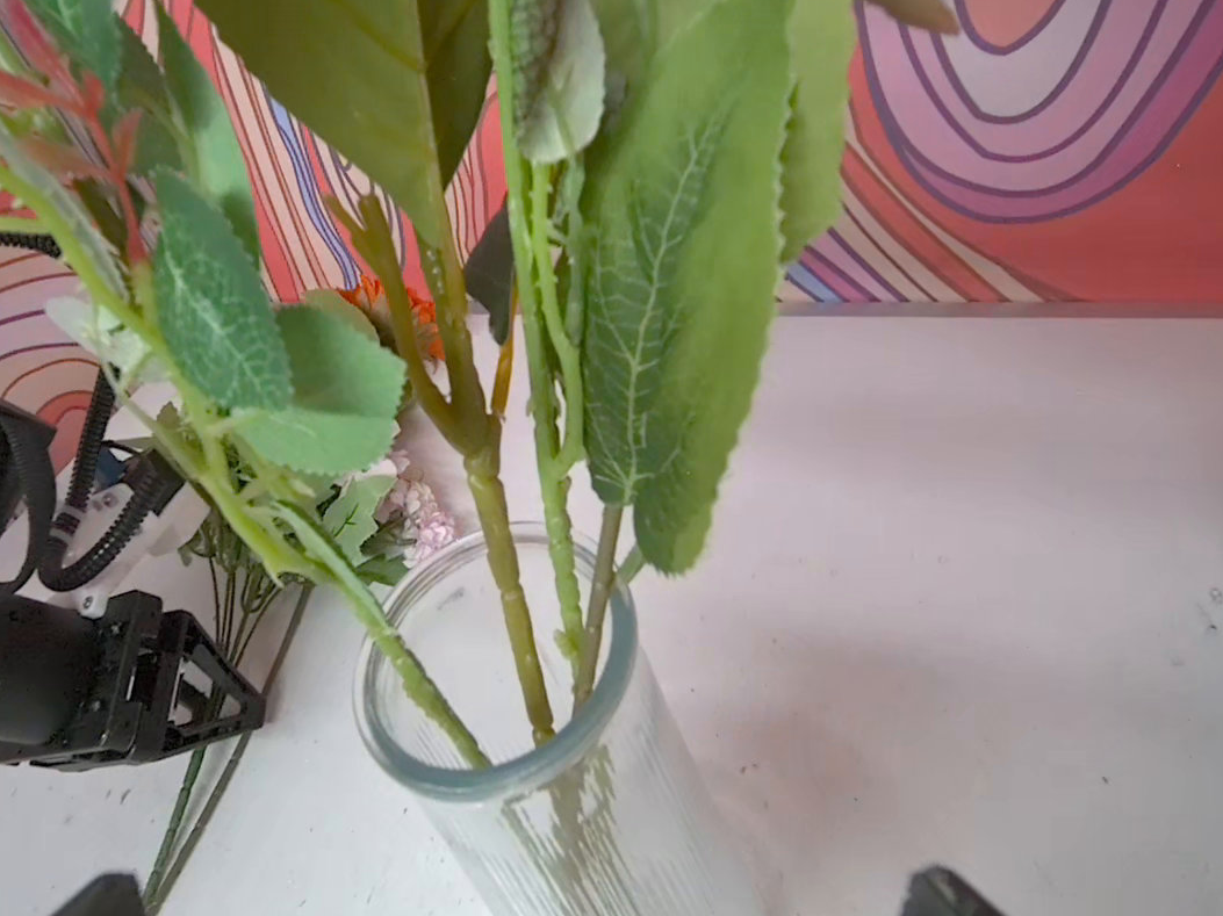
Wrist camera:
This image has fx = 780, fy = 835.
If you cut the picture in two and binned the half with the leaf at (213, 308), which half, left or right, did you bin? Answer: Left.
Turning the image 90 degrees clockwise, in which half would the leaf land, top or bottom? Answer: Top.
